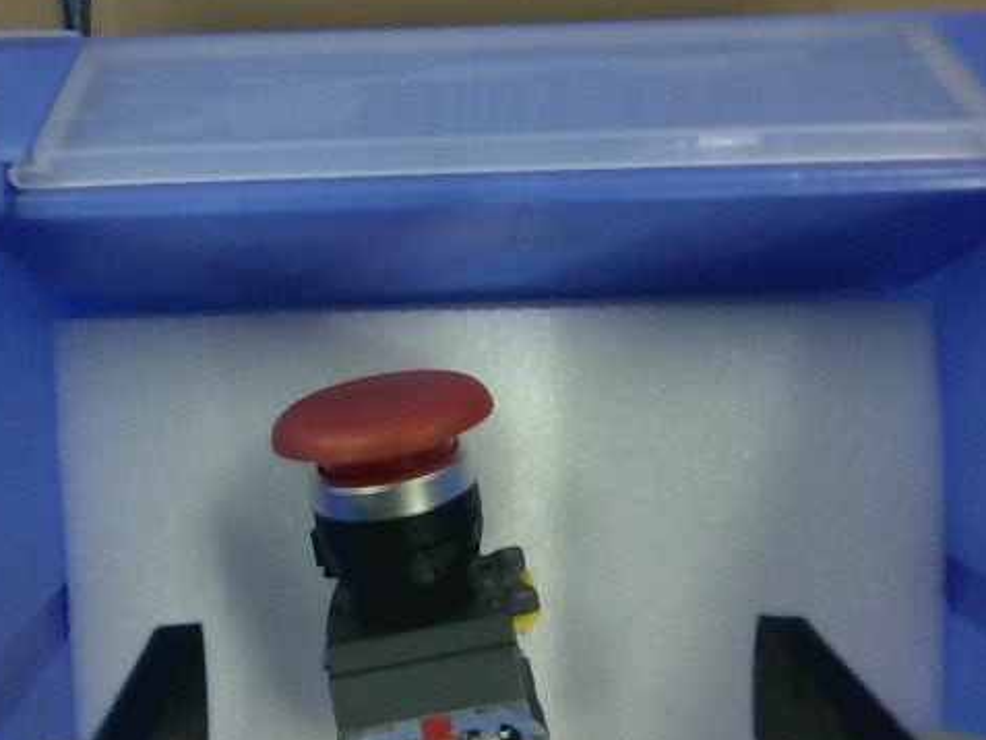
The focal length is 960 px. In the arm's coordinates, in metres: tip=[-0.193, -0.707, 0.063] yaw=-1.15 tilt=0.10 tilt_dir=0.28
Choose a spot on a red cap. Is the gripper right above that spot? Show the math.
Red cap: pixel (385, 426)
Going straight down, the gripper lands at: (475, 647)
Offset right in the picture ≈ -0.014 m
Offset up in the picture ≈ 0.038 m
Picture right, in the arm's axes = (cos(yaw), sin(yaw)) = (cos(-1.15), sin(-1.15)) = (0.408, -0.913)
Picture up, in the arm's axes = (-sin(yaw), cos(yaw)) = (0.913, 0.408)
Move = offset right × picture right + offset up × picture up = -0.014 × (0.408, -0.913) + 0.038 × (0.913, 0.408) = (0.029, 0.028) m
Target = tip + move = (-0.193, -0.707) + (0.029, 0.028) = (-0.164, -0.679) m
Length of the move = √(0.029² + 0.028²) = 0.040 m
Lined up (within 0.02 m)? 0.040 ≥ 0.02, so no
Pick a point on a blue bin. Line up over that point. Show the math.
Blue bin: pixel (825, 166)
Going straight down, the gripper lands at: (475, 647)
Offset right in the picture ≈ 0.054 m
Offset up in the picture ≈ 0.078 m
Picture right, in the arm's axes = (cos(yaw), sin(yaw)) = (cos(-1.15), sin(-1.15)) = (0.408, -0.913)
Picture up, in the arm's axes = (-sin(yaw), cos(yaw)) = (0.913, 0.408)
Move = offset right × picture right + offset up × picture up = 0.054 × (0.408, -0.913) + 0.078 × (0.913, 0.408) = (0.093, -0.017) m
Target = tip + move = (-0.193, -0.707) + (0.093, -0.017) = (-0.100, -0.724) m
Length of the move = √(0.093² + (-0.017)²) = 0.095 m
Lined up before moving (within 0.02 m)? 0.095 ≥ 0.02, so no
